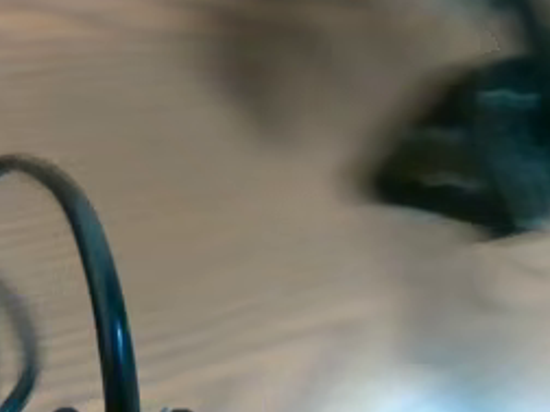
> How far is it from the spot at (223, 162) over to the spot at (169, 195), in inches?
2
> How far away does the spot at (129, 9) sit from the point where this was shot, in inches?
14
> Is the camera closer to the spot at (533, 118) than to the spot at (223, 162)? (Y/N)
Y
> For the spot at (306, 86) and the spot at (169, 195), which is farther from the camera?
spot at (306, 86)
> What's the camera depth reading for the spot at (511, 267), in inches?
24
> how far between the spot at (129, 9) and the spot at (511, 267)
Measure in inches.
15
